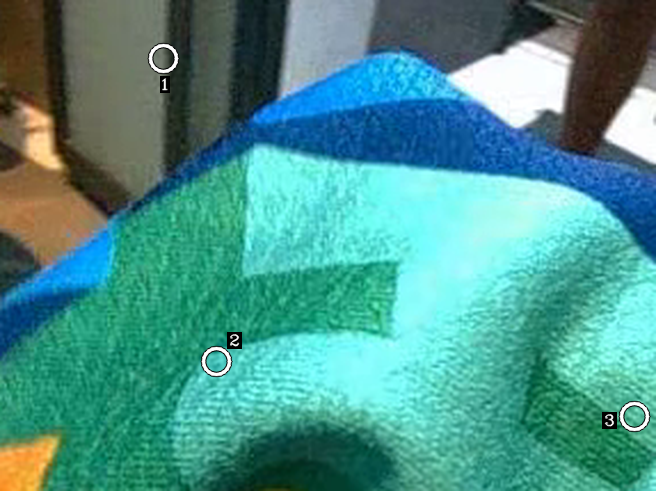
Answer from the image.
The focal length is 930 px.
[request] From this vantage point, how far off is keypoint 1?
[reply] approximately 114.9 cm
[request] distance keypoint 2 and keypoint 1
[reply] approximately 112.5 cm
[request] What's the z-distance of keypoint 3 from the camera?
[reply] approximately 6.8 cm
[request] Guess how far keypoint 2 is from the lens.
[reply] approximately 6.5 cm
